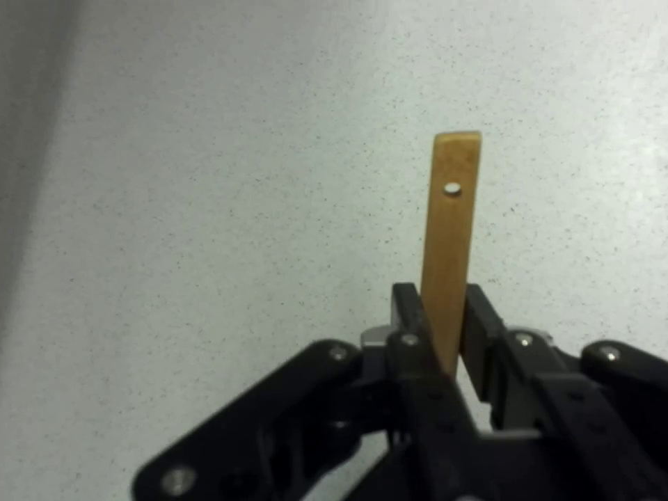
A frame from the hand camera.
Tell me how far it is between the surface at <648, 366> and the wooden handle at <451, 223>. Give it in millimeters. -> 59 mm
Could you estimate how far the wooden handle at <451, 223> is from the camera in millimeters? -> 145 mm
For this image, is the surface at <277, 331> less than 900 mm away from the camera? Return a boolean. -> True
